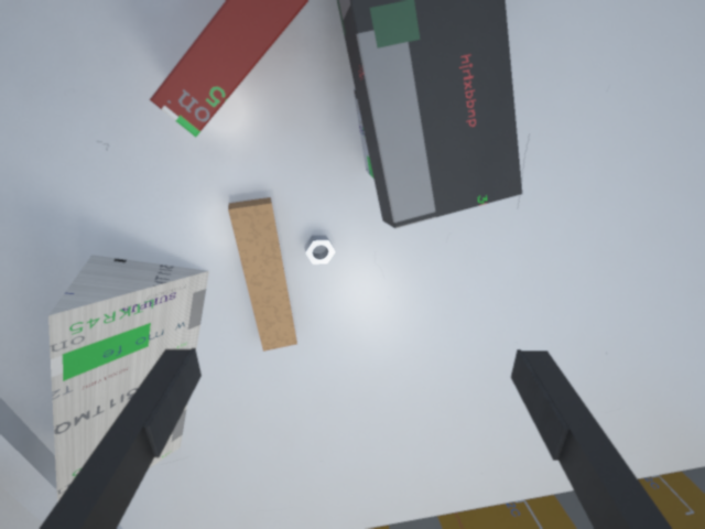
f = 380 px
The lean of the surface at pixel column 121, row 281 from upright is 0 degrees.
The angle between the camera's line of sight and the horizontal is 57 degrees.
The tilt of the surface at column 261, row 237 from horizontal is 0 degrees.
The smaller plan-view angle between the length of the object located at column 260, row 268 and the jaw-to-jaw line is 87 degrees.
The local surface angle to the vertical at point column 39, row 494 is 90 degrees.
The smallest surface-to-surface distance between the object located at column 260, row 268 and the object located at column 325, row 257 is 12 mm.
